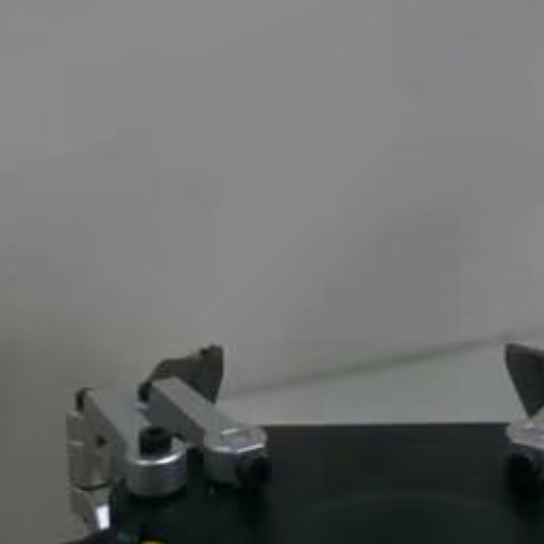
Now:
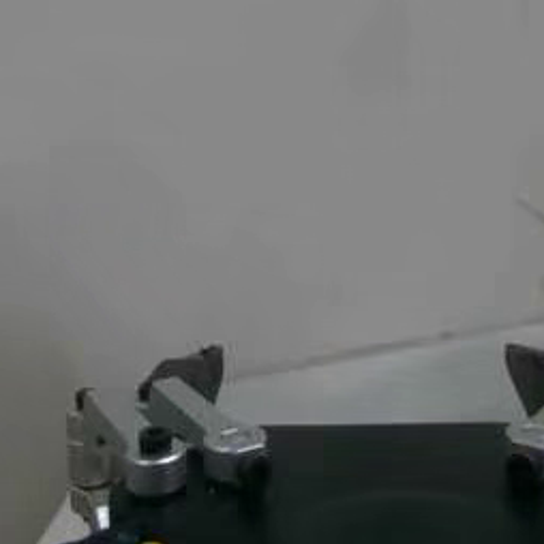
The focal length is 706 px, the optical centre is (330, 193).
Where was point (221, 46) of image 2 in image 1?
[262, 31]
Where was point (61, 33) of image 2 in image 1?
[95, 21]
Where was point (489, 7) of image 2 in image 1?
out of view
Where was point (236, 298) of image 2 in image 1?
[280, 298]
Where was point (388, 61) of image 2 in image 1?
[440, 43]
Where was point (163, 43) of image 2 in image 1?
[202, 30]
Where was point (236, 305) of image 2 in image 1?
[280, 305]
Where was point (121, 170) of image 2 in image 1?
[158, 164]
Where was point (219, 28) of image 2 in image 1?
[260, 13]
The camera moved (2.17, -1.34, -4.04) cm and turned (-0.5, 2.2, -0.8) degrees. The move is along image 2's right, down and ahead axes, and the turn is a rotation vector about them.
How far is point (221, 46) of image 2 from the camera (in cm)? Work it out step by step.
Same point in image 1: (262, 31)
Lens distortion: small
Corrected for the turn = (262, 31) rotated by (0.5, -2.2, 0.8) degrees = (237, 23)
Parallax in y = 23 - 46 = -23 px
Pixels from centre = 23 - 193 = -170 px
Depth = (focal length * move down - pixels from centre * move ahead) / parallax = (706 * (-1.34) - (-170) * (-4.04)) / (-23) = (-946.04 - 686.8) / (-23) = -1632.84 / (-23) = 71.0 cm
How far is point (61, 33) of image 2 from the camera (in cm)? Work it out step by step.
Same point in image 1: (95, 21)
Lens distortion: small
Corrected for the turn = (95, 21) rotated by (0.5, -2.2, 0.8) degrees = (66, 9)
Parallax in y = 9 - 33 = -24 px
Pixels from centre = 9 - 193 = -184 px
Depth = (focal length * move down - pixels from centre * move ahead) / parallax = (706 * (-1.34) - (-184) * (-4.04)) / (-24) = (-946.04 - 743.36) / (-24) = -1689.4 / (-24) = 70.4 cm
